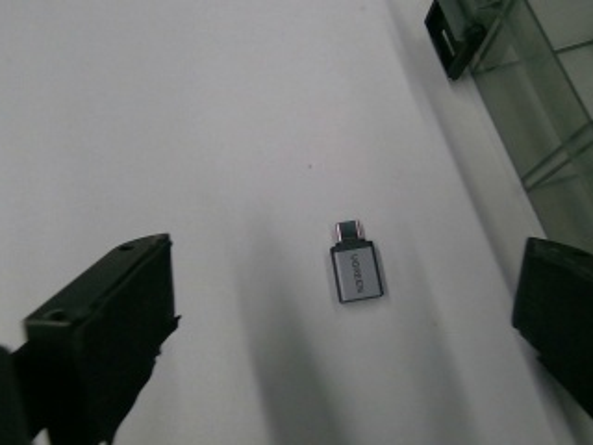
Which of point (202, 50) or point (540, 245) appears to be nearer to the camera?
point (540, 245)

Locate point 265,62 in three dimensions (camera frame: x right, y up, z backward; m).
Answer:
(-0.012, 0.065, -0.162)

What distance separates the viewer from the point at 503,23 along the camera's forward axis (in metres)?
0.118

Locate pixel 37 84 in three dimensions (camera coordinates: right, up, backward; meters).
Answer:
(-0.108, 0.058, -0.168)

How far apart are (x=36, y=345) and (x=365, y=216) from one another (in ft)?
0.343

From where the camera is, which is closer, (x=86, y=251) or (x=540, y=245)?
(x=540, y=245)

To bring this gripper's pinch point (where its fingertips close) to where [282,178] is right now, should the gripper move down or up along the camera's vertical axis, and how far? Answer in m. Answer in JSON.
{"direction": "up", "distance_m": 0.022}

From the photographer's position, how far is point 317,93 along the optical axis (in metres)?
0.156

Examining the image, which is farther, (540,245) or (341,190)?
(341,190)

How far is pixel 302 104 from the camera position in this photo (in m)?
0.155

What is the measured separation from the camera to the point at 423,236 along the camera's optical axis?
137mm

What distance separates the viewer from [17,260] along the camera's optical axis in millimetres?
147

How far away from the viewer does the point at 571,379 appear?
72 millimetres

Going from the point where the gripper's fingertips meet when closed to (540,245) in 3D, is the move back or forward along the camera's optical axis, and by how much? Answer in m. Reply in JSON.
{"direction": "back", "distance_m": 0.032}

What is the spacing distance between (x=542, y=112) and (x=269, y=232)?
9.2 cm

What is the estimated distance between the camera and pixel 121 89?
0.164 metres

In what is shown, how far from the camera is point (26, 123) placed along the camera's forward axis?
16.3 cm

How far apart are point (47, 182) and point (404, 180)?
0.135 m

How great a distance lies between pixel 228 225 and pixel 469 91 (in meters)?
0.103

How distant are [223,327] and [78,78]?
0.393 feet

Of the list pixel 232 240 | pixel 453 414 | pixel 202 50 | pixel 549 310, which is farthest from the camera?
pixel 202 50

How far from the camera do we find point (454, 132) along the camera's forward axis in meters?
0.147

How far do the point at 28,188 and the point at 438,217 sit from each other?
0.153m

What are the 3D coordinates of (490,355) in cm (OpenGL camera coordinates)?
(6.1, -4.2, -12.5)

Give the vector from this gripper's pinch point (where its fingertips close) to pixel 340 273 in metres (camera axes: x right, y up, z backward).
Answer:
(0.003, -0.010, -0.018)

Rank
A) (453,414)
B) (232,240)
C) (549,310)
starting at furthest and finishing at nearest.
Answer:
(232,240) > (453,414) > (549,310)

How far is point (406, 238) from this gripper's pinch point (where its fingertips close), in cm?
3.7
